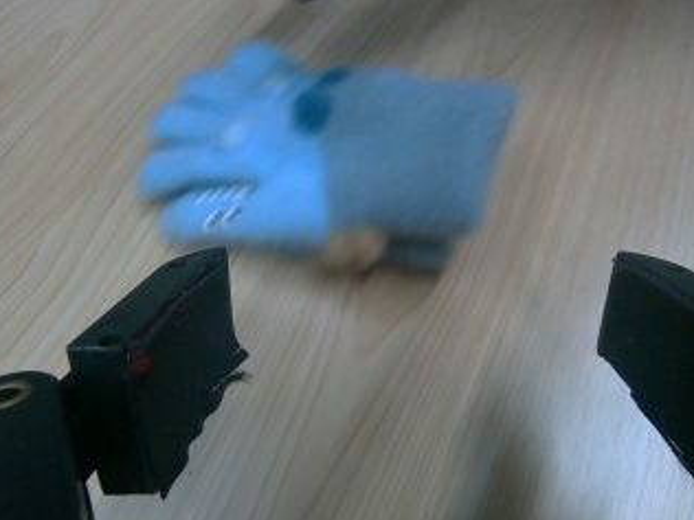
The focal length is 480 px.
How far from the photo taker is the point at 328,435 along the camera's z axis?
131 millimetres

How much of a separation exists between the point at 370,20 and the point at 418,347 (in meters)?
0.164

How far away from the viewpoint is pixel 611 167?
0.164m

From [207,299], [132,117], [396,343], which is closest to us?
[207,299]

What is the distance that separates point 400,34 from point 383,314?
0.461ft

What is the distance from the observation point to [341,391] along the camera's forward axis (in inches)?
5.39

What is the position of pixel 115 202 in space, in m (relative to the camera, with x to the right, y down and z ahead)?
(-0.089, -0.022, 0.188)

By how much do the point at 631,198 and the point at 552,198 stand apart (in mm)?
26

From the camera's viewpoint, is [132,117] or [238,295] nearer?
[238,295]

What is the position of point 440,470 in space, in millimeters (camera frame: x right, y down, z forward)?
(24, 55, 122)

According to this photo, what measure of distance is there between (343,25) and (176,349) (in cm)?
19.6

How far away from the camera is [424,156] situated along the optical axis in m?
0.141

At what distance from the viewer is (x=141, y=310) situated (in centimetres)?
7.6

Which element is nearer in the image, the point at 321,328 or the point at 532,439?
the point at 532,439

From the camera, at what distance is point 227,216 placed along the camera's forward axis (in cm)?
16.0

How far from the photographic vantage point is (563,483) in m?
0.116

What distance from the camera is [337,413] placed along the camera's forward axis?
0.439ft

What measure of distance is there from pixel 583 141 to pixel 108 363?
0.170 meters

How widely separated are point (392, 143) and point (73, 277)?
121mm

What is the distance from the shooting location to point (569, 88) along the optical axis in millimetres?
186

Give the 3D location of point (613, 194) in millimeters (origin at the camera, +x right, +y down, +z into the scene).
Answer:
(92, -23, 158)

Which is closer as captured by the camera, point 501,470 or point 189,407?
point 189,407

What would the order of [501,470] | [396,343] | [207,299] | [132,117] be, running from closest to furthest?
[207,299] → [501,470] → [396,343] → [132,117]
